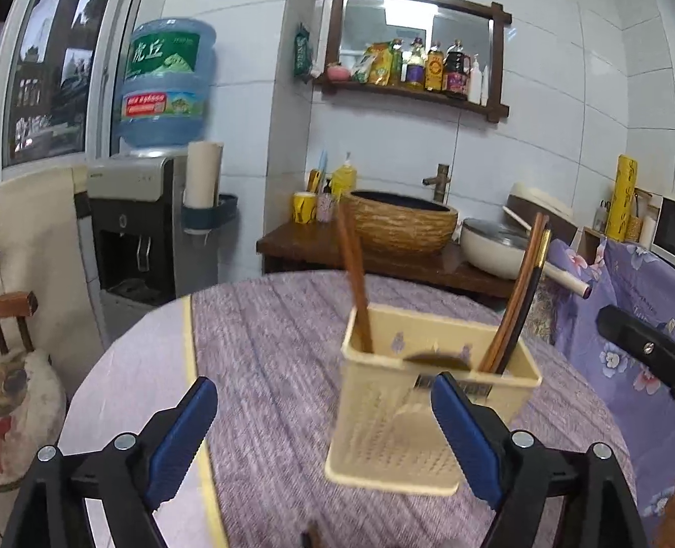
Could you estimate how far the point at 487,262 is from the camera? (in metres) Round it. About 0.80 m.
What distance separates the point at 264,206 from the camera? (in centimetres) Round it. Depth: 91 cm.
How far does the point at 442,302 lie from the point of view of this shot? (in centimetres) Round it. Somewhere near 63 cm.
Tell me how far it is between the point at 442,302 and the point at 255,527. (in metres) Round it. My estimate is 0.55 m.
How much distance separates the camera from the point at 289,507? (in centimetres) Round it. It's 21 cm away.
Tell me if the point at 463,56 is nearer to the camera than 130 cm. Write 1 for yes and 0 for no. 1
